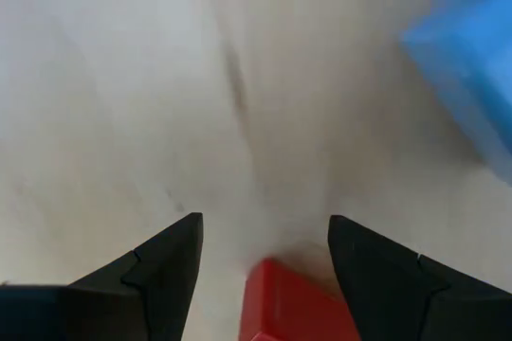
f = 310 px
Starting at the red block at x=291, y=313 in the picture, which direction, left or right, leads horizontally to the blue block at x=470, y=45? right
If a sensor reports each object's distance from the lens in meters, which reading would be higher, the blue block at x=470, y=45 or the red block at x=291, y=313? the red block
Should a hand pushing the blue block at x=470, y=45 toward the gripper rest on its right side, camera's view? yes
